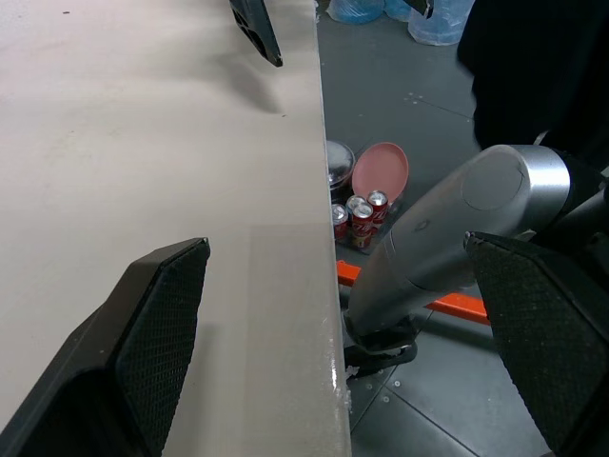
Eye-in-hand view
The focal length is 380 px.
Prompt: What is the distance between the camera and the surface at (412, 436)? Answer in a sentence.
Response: The surface at (412, 436) sits about 77.8 cm away.

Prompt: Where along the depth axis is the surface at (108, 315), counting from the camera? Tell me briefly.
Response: Approximately 6.6 cm.

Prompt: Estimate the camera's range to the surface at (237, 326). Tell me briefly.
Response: Roughly 12.9 cm from the viewpoint.

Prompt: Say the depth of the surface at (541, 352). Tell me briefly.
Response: Somewhere near 7.1 cm.

